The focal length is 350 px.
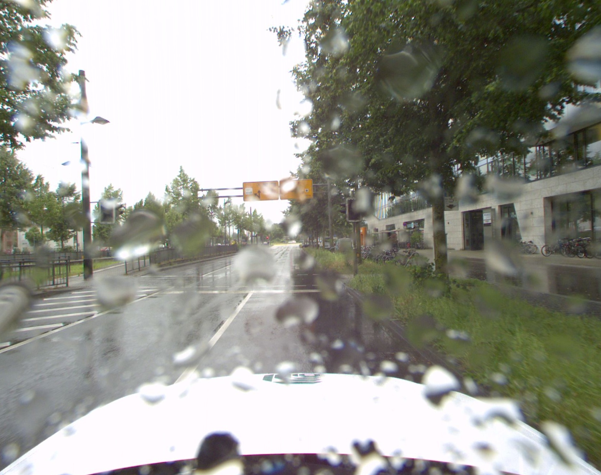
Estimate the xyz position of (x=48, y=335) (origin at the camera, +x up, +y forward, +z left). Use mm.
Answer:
(-1640, 5753, 4296)

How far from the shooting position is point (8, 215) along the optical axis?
3574cm

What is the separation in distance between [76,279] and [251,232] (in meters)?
57.2

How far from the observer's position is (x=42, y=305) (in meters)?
8.60

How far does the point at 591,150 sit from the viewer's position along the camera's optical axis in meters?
20.4

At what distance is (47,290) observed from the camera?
1007 centimetres

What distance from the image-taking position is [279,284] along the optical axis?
39.9 ft

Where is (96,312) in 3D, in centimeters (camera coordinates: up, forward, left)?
(-167, 764, 459)

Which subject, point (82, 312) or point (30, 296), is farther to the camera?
point (30, 296)

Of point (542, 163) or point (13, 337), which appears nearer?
point (13, 337)

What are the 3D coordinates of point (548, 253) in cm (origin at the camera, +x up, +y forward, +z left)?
(-99, 2263, -1549)

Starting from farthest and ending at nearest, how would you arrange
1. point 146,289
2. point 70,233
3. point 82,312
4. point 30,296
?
point 70,233 > point 146,289 > point 30,296 > point 82,312

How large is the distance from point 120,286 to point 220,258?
2164cm

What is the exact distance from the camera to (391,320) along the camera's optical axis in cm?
646

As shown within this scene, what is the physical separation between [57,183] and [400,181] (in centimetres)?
4834

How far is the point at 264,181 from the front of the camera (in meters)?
32.0

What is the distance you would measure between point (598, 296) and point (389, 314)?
5610 mm

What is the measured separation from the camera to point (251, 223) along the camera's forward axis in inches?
2704

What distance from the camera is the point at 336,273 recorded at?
15622 mm

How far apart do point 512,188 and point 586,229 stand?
17.2 feet

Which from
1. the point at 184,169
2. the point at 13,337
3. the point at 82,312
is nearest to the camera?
the point at 13,337

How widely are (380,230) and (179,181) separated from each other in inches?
1536

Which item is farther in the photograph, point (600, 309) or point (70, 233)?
point (70, 233)
